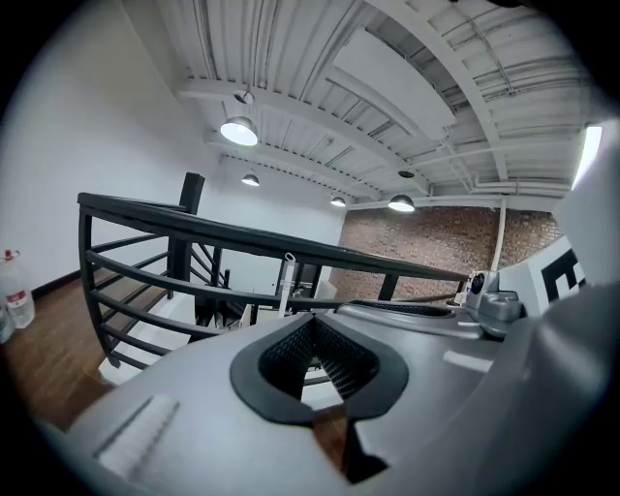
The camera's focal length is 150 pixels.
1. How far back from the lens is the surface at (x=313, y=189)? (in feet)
The surface at (x=313, y=189) sits about 18.8 feet away.
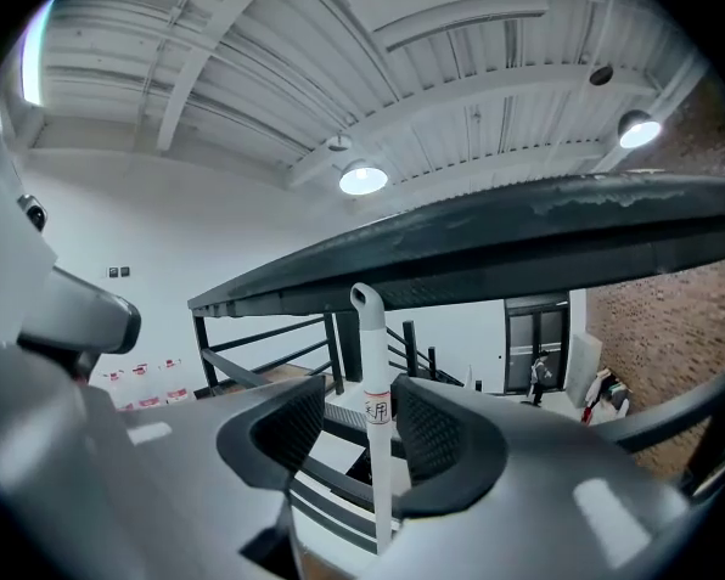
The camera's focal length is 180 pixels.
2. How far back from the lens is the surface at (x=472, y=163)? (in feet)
The surface at (x=472, y=163) sits about 9.0 feet away.
